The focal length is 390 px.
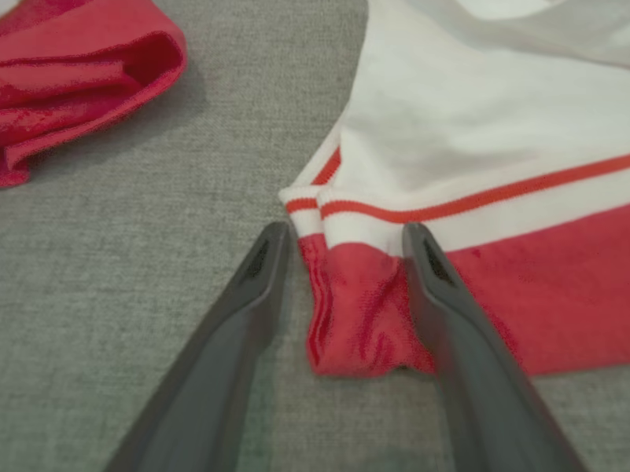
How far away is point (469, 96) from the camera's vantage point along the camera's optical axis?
0.336 feet

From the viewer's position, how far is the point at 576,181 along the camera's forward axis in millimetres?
93

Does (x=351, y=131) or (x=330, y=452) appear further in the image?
(x=351, y=131)

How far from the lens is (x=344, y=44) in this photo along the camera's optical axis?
0.135 m

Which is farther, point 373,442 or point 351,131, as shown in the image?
point 351,131

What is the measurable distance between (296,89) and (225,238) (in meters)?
0.057

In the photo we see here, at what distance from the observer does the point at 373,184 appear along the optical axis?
10.3cm

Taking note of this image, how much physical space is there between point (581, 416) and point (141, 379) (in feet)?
0.304

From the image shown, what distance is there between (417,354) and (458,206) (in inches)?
1.55

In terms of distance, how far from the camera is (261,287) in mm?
82

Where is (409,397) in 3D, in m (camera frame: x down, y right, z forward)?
(0.034, 0.020, 0.081)

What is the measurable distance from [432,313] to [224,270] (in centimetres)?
5.0

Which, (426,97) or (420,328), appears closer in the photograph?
(420,328)

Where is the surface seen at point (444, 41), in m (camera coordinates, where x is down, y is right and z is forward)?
(-0.060, 0.040, 0.113)

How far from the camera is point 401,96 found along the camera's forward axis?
10.2cm

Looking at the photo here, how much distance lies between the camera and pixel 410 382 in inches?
3.23

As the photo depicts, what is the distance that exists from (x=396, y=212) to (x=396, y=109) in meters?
0.028

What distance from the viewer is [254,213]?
0.103 m

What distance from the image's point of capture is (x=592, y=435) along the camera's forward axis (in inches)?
2.92

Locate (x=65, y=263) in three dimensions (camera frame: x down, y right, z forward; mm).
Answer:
(7, -64, 102)

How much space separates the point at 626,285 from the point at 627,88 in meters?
0.060
